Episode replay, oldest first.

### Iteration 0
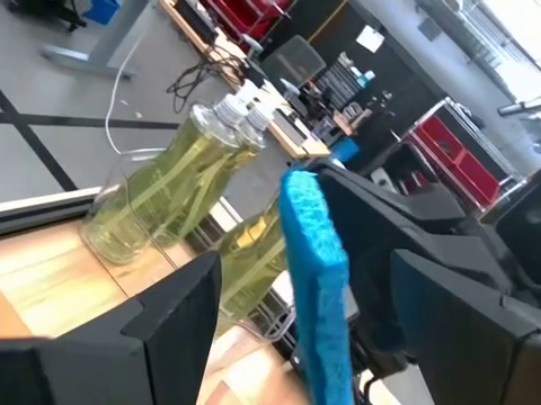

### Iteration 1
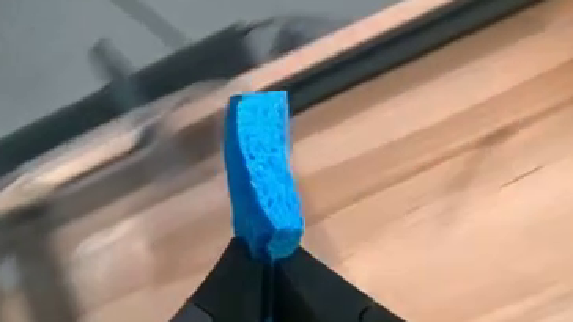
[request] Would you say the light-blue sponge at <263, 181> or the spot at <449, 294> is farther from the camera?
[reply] The spot at <449, 294>.
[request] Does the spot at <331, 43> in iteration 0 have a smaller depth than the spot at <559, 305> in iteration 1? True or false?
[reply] False.
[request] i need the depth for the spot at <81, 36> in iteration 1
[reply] 4.3 feet.
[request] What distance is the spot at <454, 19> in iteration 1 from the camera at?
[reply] 1.1 feet.
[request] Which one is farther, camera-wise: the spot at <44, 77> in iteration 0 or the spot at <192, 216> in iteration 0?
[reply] The spot at <44, 77> in iteration 0.
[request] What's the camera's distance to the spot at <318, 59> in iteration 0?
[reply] 11.1 feet.
